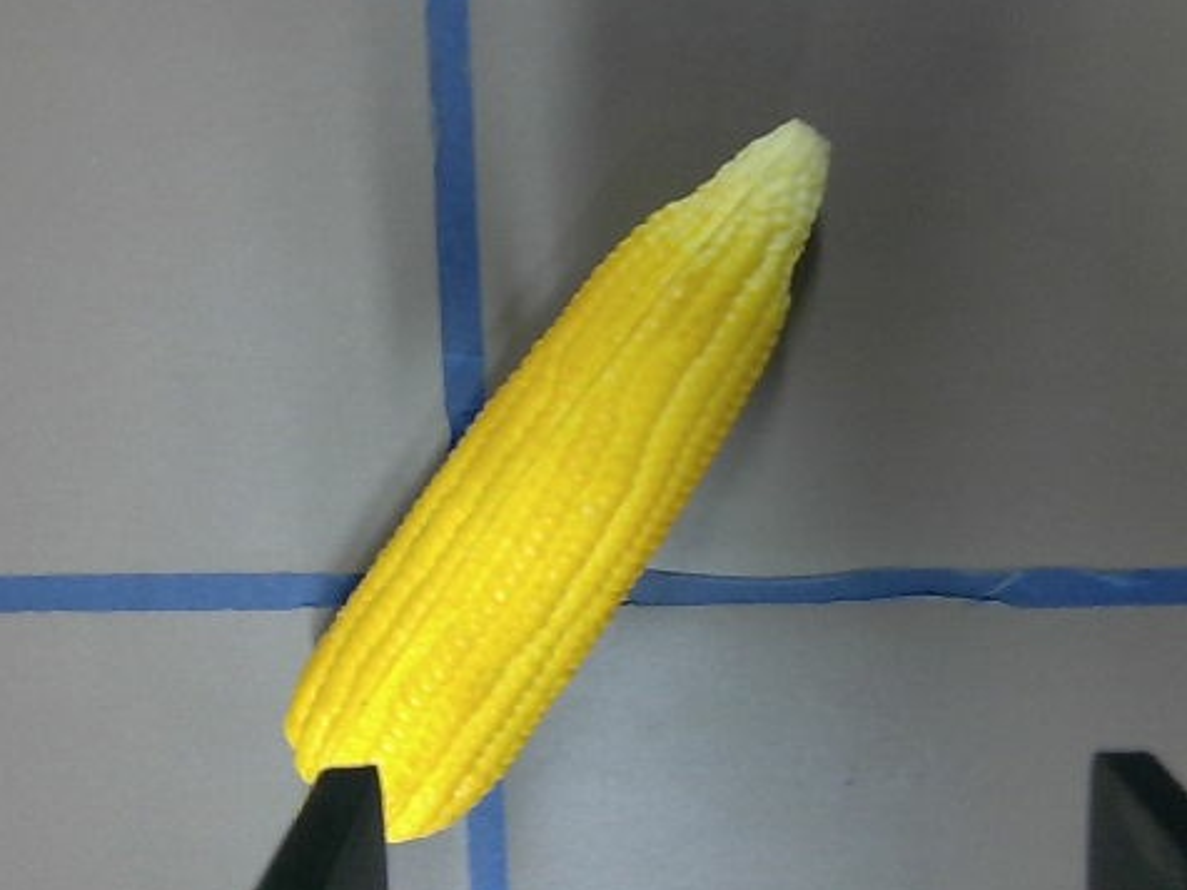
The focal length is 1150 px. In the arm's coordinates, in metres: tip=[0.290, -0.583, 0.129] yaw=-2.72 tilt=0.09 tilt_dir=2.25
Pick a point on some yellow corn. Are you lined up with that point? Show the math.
Yellow corn: at (569, 494)
Where the gripper would land: (682, 540)
Offset right in the image ~ -0.025 m
Offset up in the image ~ 0.016 m
Image right, in the arm's axes = (cos(yaw), sin(yaw)) = (cos(-2.72), sin(-2.72)) = (-0.912, -0.409)
Image up, in the arm's axes = (-sin(yaw), cos(yaw)) = (0.409, -0.912)
Move = offset right * image right + offset up * image up = -0.025 * (-0.912, -0.409) + 0.016 * (0.409, -0.912) = (0.029, -0.004) m
Target = tip + move = (0.290, -0.583) + (0.029, -0.004) = (0.319, -0.587) m
Distance to move = sqrt(0.029**2 + (-0.004)**2) = 0.029 m
Lined up (within 0.02 m)? 0.029 >= 0.02, so no
